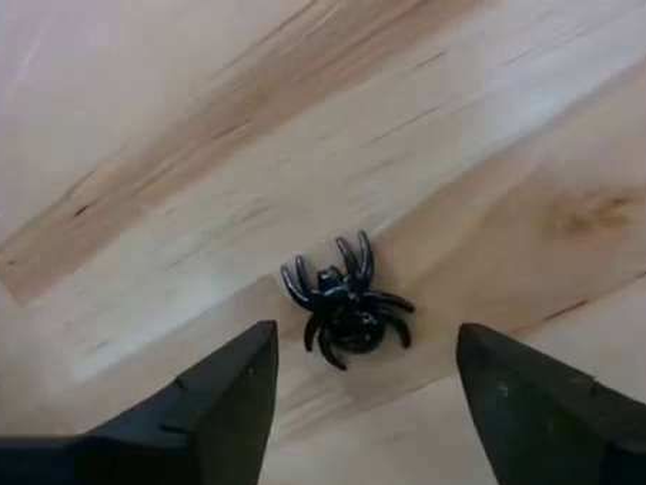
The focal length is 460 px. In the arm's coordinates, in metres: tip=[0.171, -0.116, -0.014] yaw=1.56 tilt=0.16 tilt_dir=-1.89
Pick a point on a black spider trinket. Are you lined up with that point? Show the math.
Black spider trinket: at (347, 298)
Where the gripper would land: (371, 341)
Offset right in the image ≈ -0.006 m
Offset up in the image ≈ 0.012 m
Image right, in the arm's axes = (cos(yaw), sin(yaw)) = (cos(1.56), sin(1.56)) = (0.011, 1.000)
Image up, in the arm's axes = (-sin(yaw), cos(yaw)) = (-1.000, 0.011)
Move = offset right * image right + offset up * image up = -0.006 * (0.011, 1.000) + 0.012 * (-1.000, 0.011) = (-0.012, -0.006) m
New position = tip + move = (0.171, -0.116) + (-0.012, -0.006) = (0.159, -0.122) m
Length of the move = sqrt((-0.012)^2 + (-0.006)^2) = 0.013 m
Lined up (within 0.02 m)? 0.013 < 0.02, so yes
